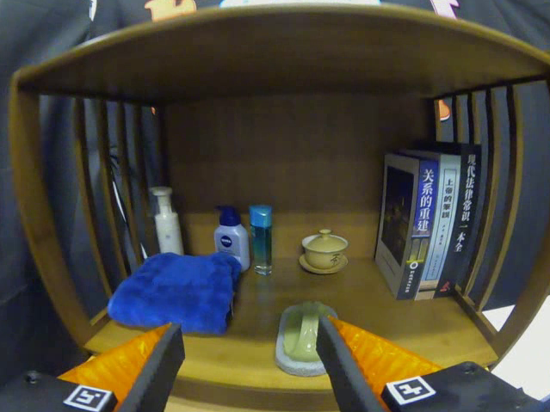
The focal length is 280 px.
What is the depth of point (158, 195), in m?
0.499
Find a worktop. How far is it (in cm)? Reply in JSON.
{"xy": [242, 361], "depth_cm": 29.7}
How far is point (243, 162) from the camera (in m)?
0.557
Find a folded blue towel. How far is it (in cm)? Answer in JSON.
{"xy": [176, 290], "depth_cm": 37.1}
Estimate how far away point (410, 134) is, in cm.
47.6
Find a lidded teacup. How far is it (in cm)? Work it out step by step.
Location: (325, 249)
Edge pixels: (301, 249), (346, 254)
Apparent size = √((346 - 301)² + (254 - 249)²) = 45 px
True size ≈ 8.3 cm
Depth = focal length · true size / apparent size = 280 · 8.3 / 45 = 51.6 cm
